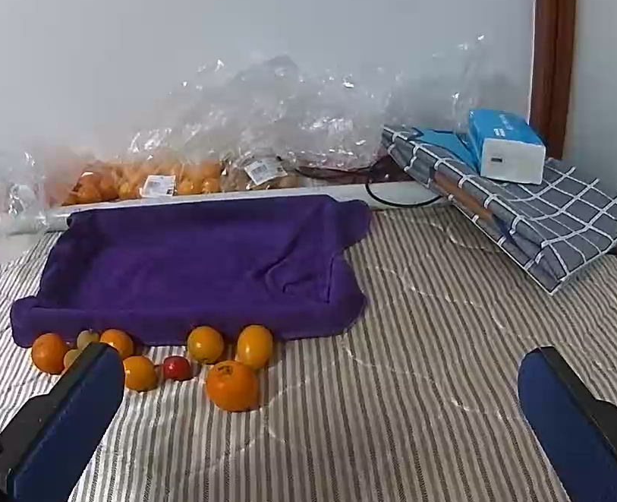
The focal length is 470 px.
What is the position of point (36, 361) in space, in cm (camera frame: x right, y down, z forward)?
(-27.2, 11.5, 40.3)

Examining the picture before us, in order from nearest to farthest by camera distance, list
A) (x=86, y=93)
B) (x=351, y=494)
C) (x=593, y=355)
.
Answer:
(x=351, y=494) < (x=593, y=355) < (x=86, y=93)

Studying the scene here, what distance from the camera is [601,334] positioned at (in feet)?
1.312

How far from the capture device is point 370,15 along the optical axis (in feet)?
2.121

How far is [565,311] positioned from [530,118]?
459 mm

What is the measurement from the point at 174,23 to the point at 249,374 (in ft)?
1.756

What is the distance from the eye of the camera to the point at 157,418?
0.374 meters

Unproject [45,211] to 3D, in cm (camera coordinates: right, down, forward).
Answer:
(-36.8, -4.9, 58.1)

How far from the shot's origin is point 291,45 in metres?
0.667

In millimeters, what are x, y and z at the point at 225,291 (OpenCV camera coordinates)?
(-90, 44, 499)

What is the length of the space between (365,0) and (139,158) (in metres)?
0.430

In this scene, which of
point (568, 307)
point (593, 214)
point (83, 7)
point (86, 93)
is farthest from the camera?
point (86, 93)

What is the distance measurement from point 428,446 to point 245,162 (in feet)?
1.525

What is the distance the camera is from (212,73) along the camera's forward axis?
679 mm

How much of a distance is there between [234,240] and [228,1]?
0.361 meters

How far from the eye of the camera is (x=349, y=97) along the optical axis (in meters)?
0.655

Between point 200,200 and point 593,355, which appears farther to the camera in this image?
point 200,200

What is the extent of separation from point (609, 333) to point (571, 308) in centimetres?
5.1

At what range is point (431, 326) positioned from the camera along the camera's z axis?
0.441 metres

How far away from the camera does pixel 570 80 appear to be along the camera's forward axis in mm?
658

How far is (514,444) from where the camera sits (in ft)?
1.058

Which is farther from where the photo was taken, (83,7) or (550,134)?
(550,134)

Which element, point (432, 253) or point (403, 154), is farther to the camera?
point (403, 154)
